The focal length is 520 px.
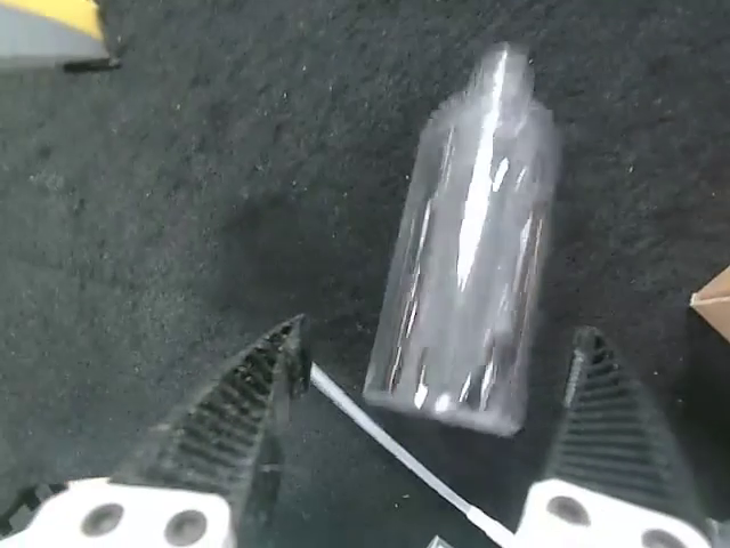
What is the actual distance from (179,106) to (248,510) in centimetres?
17.5

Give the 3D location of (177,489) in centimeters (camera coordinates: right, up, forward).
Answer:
(-2.8, -3.5, 8.1)

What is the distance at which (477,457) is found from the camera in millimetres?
171

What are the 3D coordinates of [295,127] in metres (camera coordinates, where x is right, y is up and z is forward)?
(-0.024, 0.054, 0.199)

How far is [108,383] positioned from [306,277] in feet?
0.297

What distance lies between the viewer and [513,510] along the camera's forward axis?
0.547 ft

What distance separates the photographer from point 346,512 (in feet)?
0.586

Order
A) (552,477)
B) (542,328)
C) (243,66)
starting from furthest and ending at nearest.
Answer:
(243,66) > (542,328) > (552,477)

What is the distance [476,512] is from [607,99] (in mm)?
143

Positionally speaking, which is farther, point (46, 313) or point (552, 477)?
point (46, 313)

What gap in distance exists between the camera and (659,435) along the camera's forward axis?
0.288 feet

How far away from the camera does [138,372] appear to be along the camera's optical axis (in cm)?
20.3

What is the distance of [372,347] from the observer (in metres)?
0.182

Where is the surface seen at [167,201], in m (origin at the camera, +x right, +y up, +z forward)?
(-0.077, 0.026, 0.208)

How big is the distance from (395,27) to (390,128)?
39 mm

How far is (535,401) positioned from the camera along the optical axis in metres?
0.169

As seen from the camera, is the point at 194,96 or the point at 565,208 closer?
the point at 565,208

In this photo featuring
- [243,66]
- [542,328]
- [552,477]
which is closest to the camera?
[552,477]

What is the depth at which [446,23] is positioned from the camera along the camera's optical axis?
19.0 centimetres

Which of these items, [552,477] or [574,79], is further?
[574,79]

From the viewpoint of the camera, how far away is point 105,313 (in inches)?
8.24

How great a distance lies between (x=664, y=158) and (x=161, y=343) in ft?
0.623

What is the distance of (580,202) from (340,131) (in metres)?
0.088
